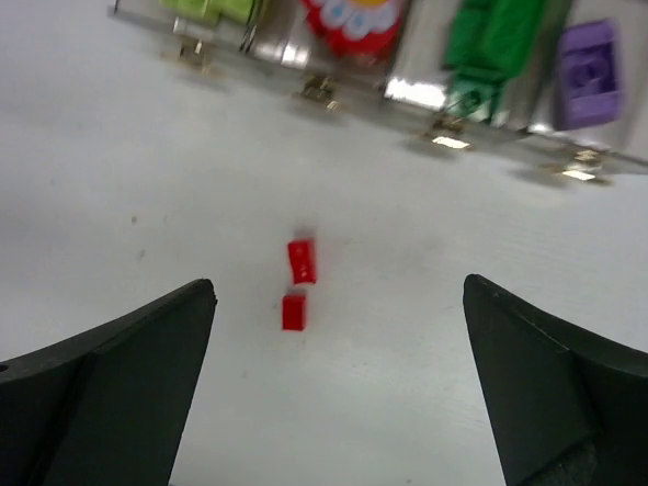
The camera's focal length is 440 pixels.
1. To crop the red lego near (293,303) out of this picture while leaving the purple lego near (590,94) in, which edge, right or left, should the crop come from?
left
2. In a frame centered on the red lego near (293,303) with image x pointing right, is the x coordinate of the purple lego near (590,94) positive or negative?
positive
